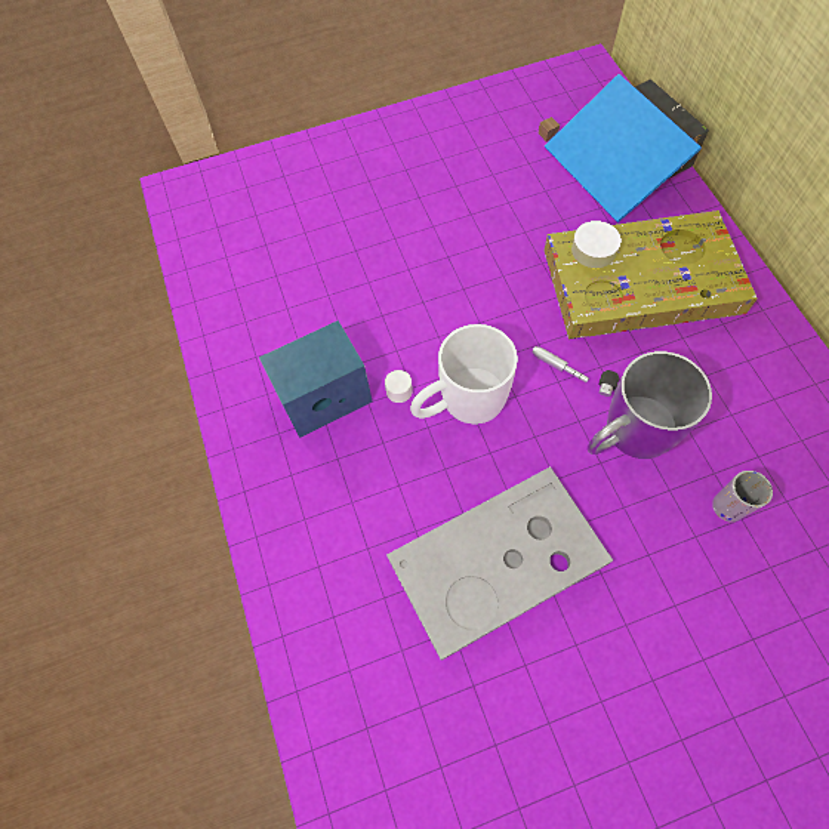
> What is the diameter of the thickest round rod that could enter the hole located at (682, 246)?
2 inches.
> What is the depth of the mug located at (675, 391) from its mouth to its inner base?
3 inches.
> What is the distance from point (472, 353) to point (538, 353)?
3 inches.
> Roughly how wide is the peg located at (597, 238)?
2 inches.
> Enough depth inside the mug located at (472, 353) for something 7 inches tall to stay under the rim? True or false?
False.
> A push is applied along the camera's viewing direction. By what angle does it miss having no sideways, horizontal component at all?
25°.
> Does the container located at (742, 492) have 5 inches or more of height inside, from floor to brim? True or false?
False.
